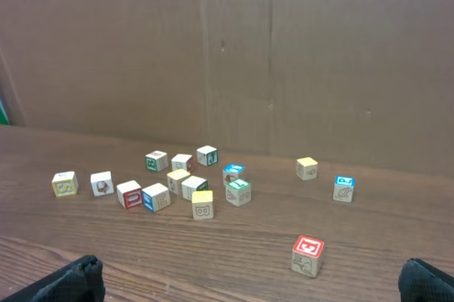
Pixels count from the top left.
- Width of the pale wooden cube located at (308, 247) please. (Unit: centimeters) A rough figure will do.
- 3 cm
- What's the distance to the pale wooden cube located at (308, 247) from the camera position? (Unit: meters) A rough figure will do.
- 0.33 m
